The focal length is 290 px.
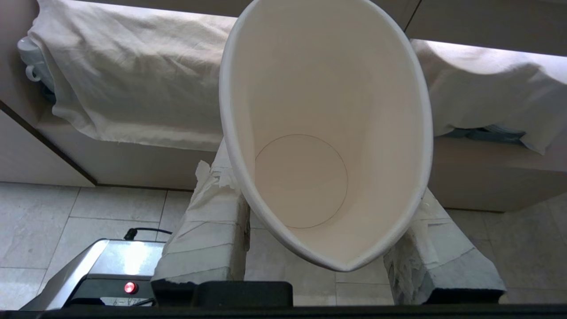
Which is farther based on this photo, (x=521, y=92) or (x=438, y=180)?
(x=438, y=180)

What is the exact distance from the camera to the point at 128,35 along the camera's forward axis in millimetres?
697

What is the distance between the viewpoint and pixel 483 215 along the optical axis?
1.243m

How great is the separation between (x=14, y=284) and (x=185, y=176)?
68.2 centimetres

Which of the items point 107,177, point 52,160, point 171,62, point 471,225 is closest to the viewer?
point 171,62

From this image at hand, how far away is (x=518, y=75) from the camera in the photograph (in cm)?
69.5

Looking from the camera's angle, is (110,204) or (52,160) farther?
(110,204)

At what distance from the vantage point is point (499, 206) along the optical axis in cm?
116.0

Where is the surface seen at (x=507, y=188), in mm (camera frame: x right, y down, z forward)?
(790, 99, 1005)

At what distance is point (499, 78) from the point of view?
0.692 metres

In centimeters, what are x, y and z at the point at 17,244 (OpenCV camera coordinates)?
(-95.1, 30.1, 101.5)

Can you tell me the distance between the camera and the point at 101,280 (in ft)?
2.520

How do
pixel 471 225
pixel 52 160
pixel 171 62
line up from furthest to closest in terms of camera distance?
1. pixel 471 225
2. pixel 52 160
3. pixel 171 62

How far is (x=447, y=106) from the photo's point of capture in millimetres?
751

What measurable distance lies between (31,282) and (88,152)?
52.7 cm

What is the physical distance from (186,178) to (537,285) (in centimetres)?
143.8

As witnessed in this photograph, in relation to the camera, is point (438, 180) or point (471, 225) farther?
point (471, 225)

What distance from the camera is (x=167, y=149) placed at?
82.8 cm

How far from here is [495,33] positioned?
45.8cm

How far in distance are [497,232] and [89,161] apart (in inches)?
62.97

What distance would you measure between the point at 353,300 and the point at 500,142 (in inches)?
28.10

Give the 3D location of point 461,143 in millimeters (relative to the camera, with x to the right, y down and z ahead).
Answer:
(547, -52, 880)
